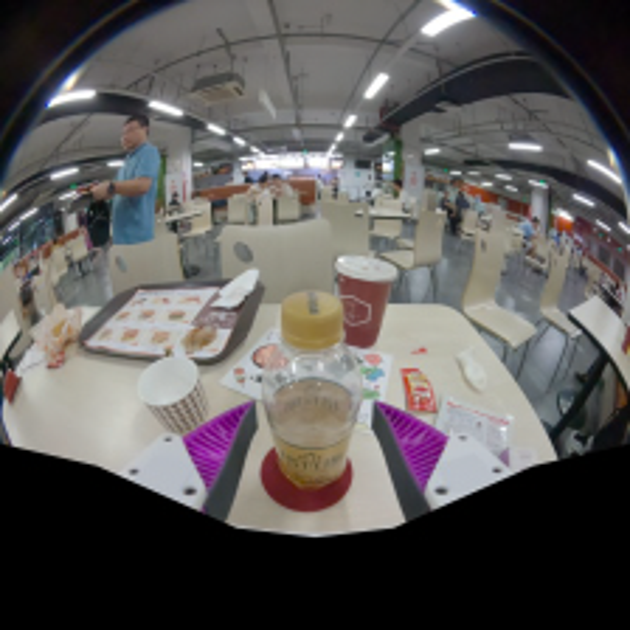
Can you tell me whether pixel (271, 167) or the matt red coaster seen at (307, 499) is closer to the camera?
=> matt red coaster seen at (307, 499)
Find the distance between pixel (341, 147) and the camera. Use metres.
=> 6.581
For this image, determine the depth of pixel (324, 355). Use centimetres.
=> 11.5
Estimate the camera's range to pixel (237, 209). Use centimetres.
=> 344.8
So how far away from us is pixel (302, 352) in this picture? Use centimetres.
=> 11.3
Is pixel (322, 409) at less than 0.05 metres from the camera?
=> no
